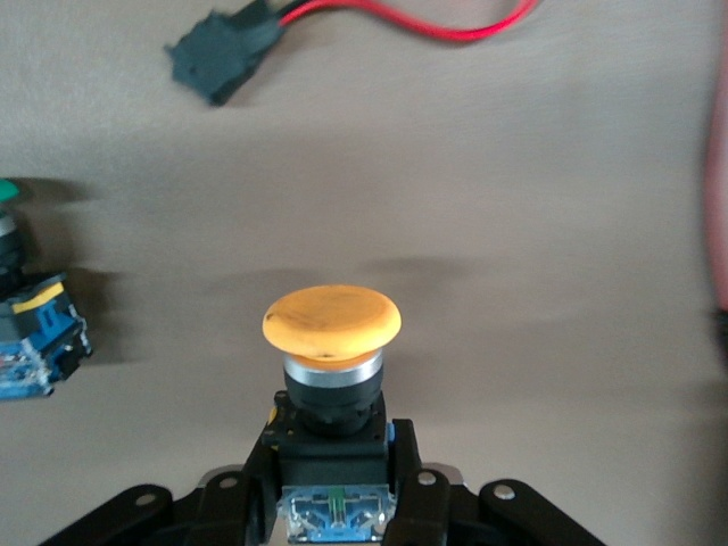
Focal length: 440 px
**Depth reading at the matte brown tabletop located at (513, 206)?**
About 169 millimeters

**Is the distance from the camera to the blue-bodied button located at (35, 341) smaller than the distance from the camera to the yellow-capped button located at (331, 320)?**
No

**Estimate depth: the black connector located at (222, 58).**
About 140 millimeters

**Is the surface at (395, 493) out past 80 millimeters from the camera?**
Yes

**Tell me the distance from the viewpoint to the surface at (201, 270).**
About 177 millimeters

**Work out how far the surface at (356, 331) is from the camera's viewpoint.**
About 119 millimeters

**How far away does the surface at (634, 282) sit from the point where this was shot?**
About 180 millimeters

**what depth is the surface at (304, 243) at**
About 174 millimeters

